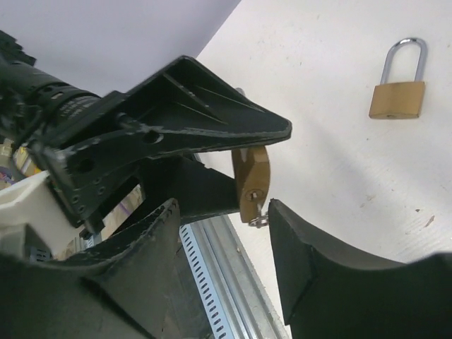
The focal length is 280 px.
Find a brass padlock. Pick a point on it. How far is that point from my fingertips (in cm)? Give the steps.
Where the fingertips would meet: pixel (224, 204), depth ≈ 14.9 cm
Brass padlock: pixel (396, 100), depth ≈ 34.9 cm
Ahead = object depth - fingertip depth = 34.9 - 14.9 = 20.0 cm
Right of the fingertips ≈ 21.9 cm
Down from the fingertips ≈ -10.8 cm
Total distance = sqrt(ahead^2 + right^2 + down^2) = sqrt(20.0^2 + 21.9^2 + (-10.8)^2) = 31.6 cm
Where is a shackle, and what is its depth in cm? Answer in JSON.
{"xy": [418, 42], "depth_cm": 36.1}
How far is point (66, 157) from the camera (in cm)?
11.3
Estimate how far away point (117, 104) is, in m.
0.134
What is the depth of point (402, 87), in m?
0.348
